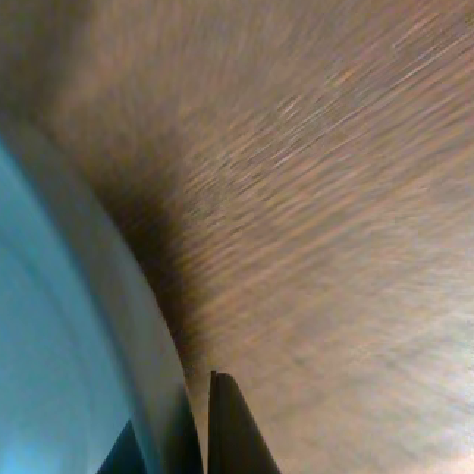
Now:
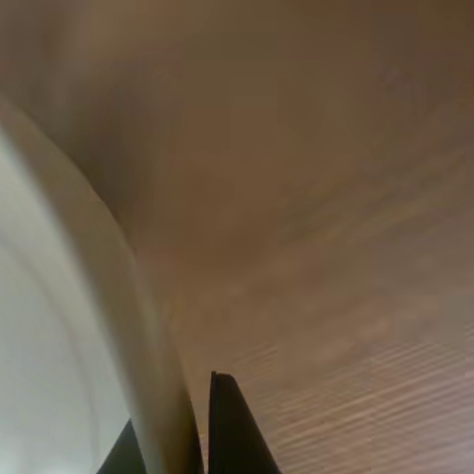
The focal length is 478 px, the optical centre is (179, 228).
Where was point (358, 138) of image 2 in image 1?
[15, 15]
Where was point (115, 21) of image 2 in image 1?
out of view
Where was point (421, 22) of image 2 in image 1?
out of view
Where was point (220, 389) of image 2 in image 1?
on the gripper
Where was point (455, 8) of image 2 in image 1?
out of view
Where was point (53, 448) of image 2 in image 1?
out of view
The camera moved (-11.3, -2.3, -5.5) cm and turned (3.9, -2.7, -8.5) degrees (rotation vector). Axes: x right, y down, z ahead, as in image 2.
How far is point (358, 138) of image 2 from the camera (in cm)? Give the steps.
In image 1: (15, 15)
Lens distortion: small
With the camera's turn undone = (15, 15) rotated by (-3.9, 2.7, 8.5) degrees = (73, 36)
Shift in x = 73 - 358 = -285 px
Pixels from centre = 73 - 179 = -106 px
Depth = (focal length * move right - pixels from centre * move ahead) / shift = (478 * (-11.3) - (-106) * (-5.5)) / (-285) = (-5401.4 - 583) / (-285) = -5984.4 / (-285) = 21.0 cm
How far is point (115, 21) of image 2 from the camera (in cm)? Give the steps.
In image 1: out of view, so can't triangulate
Depth by eye: about 24.8 cm
